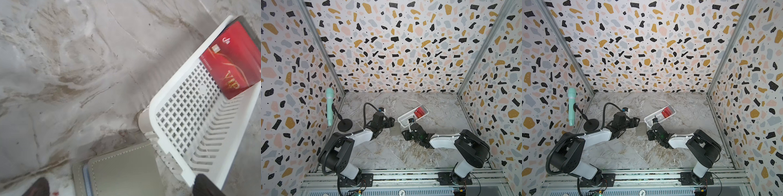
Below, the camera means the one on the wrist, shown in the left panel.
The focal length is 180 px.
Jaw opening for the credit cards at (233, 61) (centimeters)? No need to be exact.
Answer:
9 centimeters
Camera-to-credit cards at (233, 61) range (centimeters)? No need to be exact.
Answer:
28 centimeters
